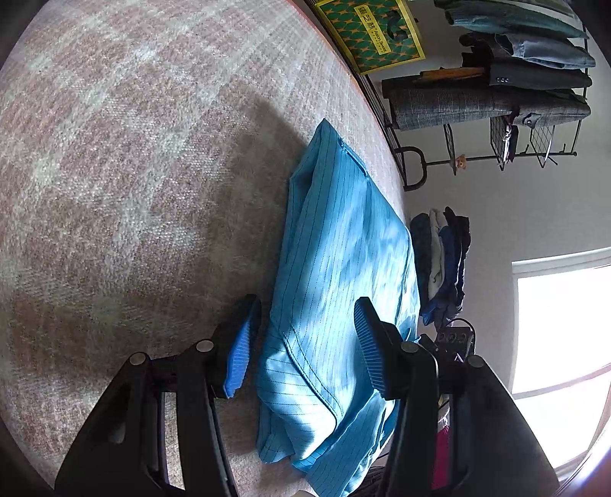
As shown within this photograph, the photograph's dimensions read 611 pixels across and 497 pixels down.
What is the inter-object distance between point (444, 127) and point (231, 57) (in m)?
1.20

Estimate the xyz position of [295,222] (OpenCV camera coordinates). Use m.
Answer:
(-0.007, -0.012, 0.145)

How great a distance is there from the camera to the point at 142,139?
7.8cm

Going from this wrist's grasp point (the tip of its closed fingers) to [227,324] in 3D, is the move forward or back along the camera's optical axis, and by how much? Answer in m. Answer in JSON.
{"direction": "back", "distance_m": 0.040}

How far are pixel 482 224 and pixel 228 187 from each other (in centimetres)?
166.1

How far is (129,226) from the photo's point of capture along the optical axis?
74 mm

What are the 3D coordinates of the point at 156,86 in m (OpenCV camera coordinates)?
(-0.076, -0.078, 0.081)

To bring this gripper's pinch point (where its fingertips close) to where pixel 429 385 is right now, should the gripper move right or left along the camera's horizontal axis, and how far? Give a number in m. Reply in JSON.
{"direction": "right", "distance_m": 0.038}

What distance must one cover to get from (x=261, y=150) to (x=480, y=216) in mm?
1659

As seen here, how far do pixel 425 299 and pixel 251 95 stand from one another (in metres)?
0.65

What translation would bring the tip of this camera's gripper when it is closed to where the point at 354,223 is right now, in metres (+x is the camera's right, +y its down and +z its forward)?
(0.032, -0.047, 0.023)

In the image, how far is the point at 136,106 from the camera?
74 millimetres

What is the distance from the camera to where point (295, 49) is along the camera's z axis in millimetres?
189

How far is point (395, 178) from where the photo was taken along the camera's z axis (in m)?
0.48

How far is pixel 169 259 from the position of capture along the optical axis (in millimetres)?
88

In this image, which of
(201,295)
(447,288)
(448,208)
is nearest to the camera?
(201,295)

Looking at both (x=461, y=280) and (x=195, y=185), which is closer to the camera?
(x=195, y=185)

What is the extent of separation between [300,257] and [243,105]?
0.10m

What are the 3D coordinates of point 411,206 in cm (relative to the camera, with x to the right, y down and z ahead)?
(76.7, -26.2, 158.5)

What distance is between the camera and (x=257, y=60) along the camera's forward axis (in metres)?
0.14

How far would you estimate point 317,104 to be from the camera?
20.5 cm

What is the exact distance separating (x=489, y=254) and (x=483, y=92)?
101.6 cm

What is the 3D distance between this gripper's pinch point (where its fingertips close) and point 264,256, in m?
0.04

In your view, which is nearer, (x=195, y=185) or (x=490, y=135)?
(x=195, y=185)

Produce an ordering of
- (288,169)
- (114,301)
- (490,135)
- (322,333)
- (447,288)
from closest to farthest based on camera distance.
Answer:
(114,301)
(322,333)
(288,169)
(447,288)
(490,135)

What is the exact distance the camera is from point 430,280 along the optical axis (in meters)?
0.55
